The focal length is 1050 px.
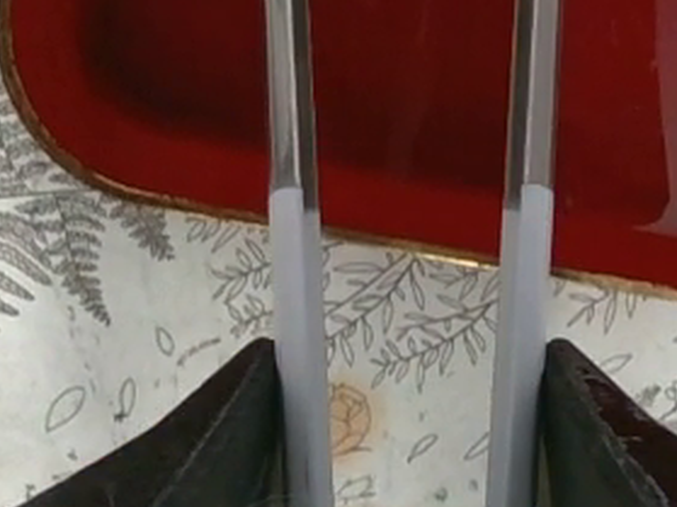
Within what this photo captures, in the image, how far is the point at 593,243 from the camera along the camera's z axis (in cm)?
20.7

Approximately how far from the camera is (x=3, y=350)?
0.223 meters

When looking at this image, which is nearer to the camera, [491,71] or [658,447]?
[658,447]

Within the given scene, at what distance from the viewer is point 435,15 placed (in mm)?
204

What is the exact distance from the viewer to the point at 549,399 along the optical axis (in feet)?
0.403

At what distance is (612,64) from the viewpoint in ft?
0.681

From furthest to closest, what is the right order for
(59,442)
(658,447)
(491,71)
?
(59,442)
(491,71)
(658,447)

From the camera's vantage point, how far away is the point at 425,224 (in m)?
0.202

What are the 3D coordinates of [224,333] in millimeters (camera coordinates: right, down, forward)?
(-23, 17, 224)

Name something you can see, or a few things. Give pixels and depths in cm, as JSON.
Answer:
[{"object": "red tray", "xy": [151, 8], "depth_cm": 20.3}]

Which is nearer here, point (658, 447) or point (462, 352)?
point (658, 447)

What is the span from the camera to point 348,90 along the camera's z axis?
8.19 inches

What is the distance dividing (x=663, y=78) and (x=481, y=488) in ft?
0.324

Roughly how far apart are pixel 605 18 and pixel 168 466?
0.143 metres

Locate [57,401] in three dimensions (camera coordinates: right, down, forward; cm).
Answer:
(-5.9, 3.1, 22.7)

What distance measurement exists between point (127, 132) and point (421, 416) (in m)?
0.087

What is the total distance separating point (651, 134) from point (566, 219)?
0.082ft

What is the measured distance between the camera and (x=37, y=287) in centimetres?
22.0
